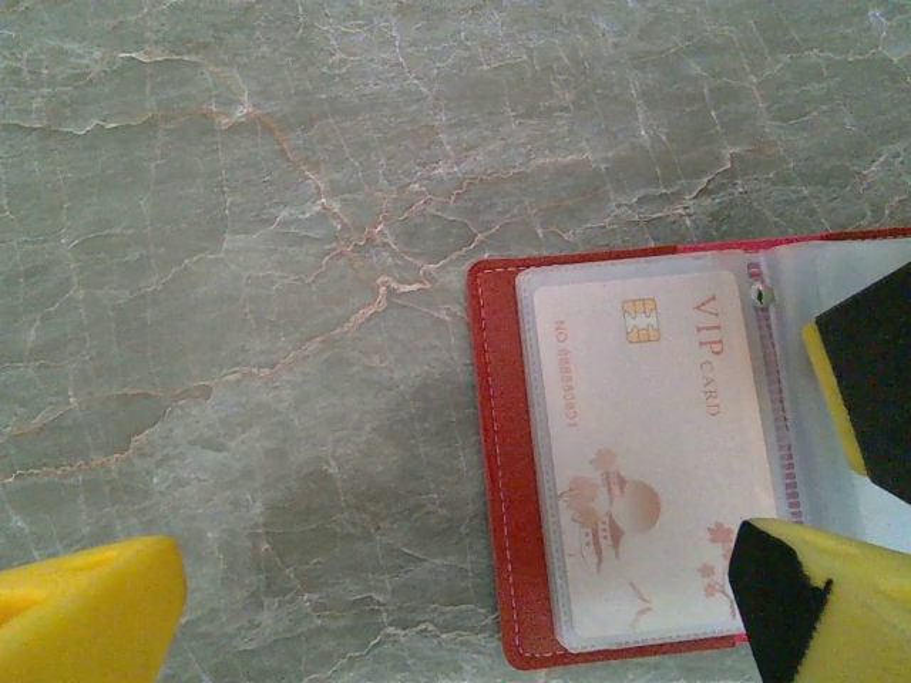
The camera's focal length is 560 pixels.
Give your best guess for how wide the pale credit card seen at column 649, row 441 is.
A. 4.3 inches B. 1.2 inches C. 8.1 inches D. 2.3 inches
D. 2.3 inches

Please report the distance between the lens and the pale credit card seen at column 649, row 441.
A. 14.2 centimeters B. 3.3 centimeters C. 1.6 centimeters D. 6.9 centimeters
A. 14.2 centimeters

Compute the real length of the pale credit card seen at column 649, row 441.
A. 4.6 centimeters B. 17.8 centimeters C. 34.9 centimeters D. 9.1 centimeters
D. 9.1 centimeters

